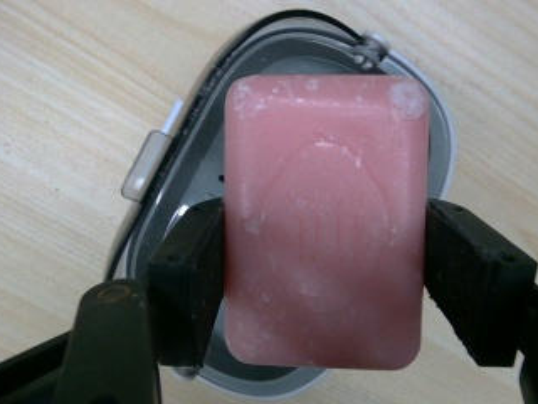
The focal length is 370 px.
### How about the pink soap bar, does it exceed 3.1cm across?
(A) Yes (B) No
A

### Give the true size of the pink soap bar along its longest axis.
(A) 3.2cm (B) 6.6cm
B

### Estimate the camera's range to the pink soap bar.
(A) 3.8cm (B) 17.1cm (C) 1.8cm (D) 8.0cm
D

